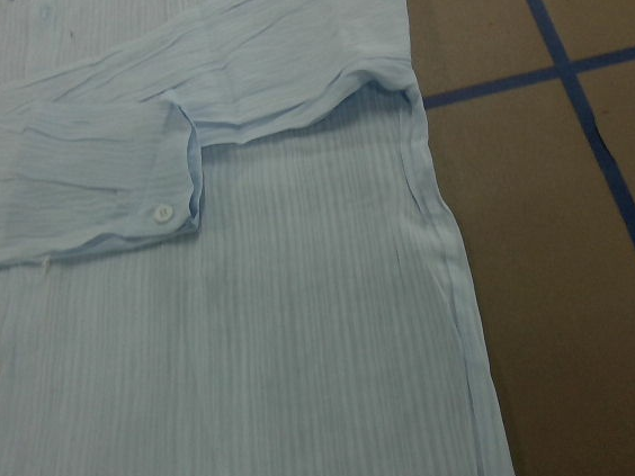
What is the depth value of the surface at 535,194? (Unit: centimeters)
~30.6 cm

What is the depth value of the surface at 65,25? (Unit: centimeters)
~43.2 cm

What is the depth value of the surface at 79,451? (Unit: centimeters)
~29.2 cm

